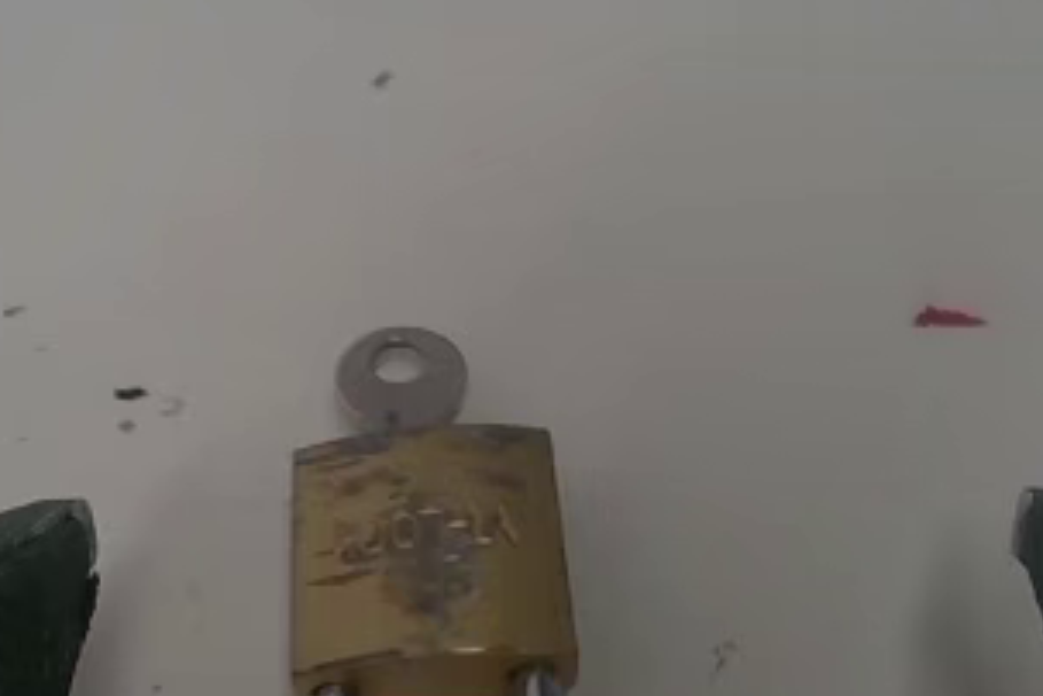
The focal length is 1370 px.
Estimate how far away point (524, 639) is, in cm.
10.4
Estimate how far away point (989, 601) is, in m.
0.115
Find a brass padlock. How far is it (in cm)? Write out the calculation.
Position in the image: (432, 601)
Edges: (294, 616), (569, 616)
Span in the image = 569 - 294 = 275 px
Physical span ~ 2.2 cm
Distance = focal length * physical span / span in the image = 1370 * 2.2 / 275 = 11.0 cm
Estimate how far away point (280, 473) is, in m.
0.124
